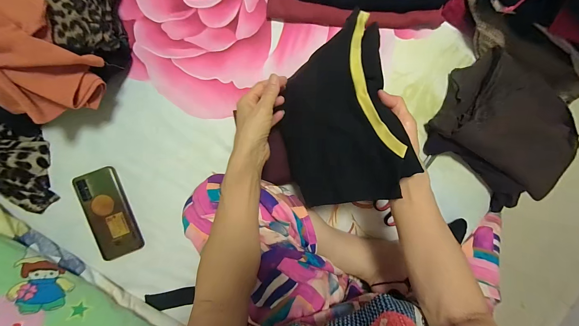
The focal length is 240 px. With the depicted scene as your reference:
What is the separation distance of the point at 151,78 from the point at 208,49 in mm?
117

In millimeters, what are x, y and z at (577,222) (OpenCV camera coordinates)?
(1226, 254, 1039)

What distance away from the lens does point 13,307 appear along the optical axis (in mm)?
344

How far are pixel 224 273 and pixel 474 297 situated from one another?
12.06 inches

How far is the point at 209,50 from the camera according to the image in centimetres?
45.2

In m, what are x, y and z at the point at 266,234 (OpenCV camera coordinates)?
(-0.033, 0.105, 0.357)

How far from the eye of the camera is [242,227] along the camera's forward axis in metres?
0.32

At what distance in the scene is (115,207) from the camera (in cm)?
43.9

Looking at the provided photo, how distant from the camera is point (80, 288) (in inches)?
15.31

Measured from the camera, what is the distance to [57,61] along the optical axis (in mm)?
321

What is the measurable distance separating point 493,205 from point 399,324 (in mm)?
382

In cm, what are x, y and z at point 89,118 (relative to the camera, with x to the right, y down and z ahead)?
(-35.5, -8.0, 43.3)

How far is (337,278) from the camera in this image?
439 mm

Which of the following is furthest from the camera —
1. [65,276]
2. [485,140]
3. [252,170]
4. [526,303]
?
[526,303]

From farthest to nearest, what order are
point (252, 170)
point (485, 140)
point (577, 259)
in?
point (577, 259) > point (485, 140) > point (252, 170)

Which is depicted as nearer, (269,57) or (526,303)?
(269,57)

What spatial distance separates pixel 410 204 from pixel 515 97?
12.06 inches

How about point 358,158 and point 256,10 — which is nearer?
point 358,158

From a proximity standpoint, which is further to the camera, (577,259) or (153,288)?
(577,259)

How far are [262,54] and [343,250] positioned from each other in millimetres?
389

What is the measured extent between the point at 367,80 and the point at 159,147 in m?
0.37

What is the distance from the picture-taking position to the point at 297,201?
41.2 centimetres

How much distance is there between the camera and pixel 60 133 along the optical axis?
17.07 inches
